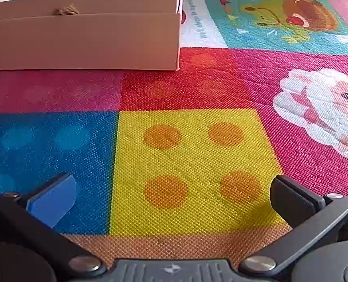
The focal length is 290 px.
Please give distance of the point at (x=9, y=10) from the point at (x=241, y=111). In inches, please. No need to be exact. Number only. 8
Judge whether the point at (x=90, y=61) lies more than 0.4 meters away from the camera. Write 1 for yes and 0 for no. 0
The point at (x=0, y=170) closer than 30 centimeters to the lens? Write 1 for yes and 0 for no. 1
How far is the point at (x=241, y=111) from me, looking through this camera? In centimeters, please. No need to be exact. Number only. 21
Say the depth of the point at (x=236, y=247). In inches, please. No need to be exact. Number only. 5
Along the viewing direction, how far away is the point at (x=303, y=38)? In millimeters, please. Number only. 304
